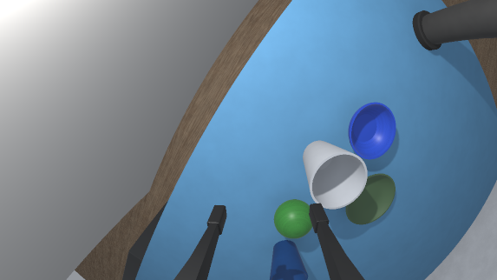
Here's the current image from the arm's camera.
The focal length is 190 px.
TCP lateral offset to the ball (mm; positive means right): 44
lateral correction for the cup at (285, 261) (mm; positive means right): 39
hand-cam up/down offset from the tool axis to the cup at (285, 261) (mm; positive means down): 203
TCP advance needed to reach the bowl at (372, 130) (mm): 181
